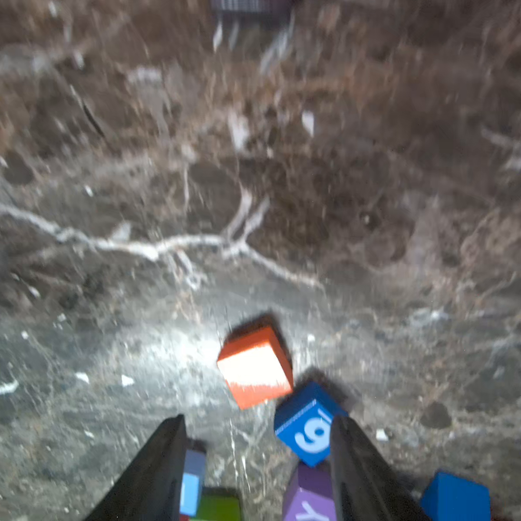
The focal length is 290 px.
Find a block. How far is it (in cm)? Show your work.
Position in the image: (254, 364)
Opposite edges: (226, 382), (285, 356)
Size in the image = √((285 − 226)² + (382 − 356)²) = 64 px
True size ≈ 3.2 cm
Depth = focal length × true size / size in the image = 290 × 3.2 / 64 = 14.5 cm
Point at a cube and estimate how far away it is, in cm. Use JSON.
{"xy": [456, 498], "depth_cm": 16.1}
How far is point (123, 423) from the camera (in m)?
0.18
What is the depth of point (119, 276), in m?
0.16
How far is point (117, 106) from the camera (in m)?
0.14
